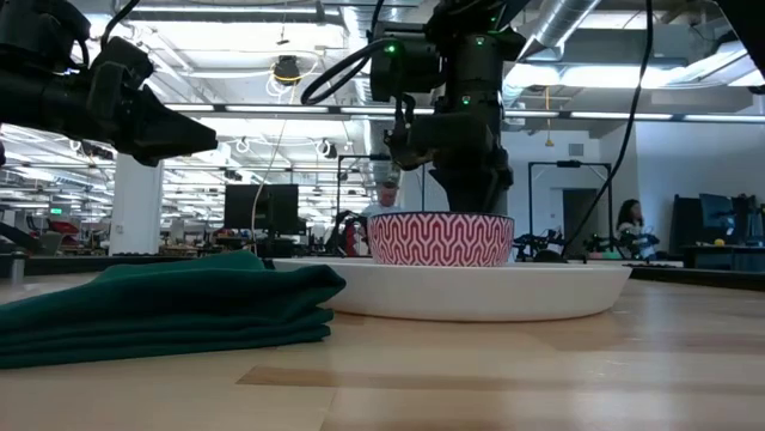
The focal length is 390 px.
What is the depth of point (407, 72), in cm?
37.5
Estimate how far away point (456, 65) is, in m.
0.374
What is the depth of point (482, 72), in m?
0.363
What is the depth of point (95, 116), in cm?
33.6
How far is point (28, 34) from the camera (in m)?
0.379
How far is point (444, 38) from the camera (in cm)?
38.3
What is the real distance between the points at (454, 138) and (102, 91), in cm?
30.6
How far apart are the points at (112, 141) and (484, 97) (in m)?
0.382
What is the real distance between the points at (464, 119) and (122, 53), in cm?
36.7
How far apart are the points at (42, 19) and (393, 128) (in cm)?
36.4
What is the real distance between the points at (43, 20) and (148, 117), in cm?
13.1
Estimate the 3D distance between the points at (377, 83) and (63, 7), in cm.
33.0
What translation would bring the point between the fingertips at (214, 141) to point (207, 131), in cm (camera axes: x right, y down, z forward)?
0.2, -0.8, -2.3
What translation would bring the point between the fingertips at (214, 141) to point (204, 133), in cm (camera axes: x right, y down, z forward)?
0.0, -0.5, -2.5
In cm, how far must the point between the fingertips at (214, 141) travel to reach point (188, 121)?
4.0
